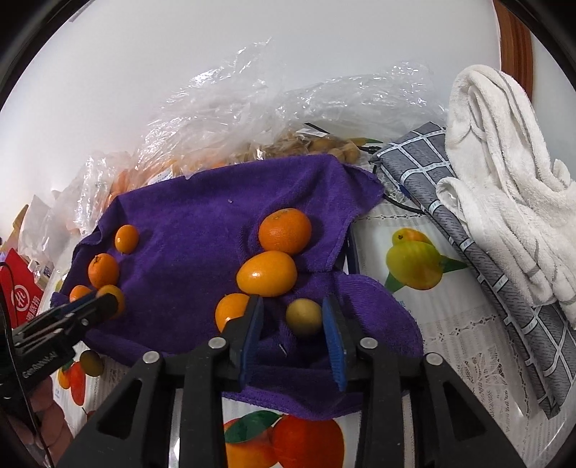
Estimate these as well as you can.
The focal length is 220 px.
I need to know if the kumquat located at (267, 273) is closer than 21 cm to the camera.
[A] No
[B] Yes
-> B
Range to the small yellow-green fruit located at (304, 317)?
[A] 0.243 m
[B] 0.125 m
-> B
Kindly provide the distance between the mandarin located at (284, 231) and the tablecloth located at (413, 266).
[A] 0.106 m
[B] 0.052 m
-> A
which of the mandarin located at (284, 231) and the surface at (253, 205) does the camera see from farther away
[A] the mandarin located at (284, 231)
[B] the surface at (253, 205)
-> B
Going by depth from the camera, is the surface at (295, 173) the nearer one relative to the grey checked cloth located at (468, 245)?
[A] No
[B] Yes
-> A
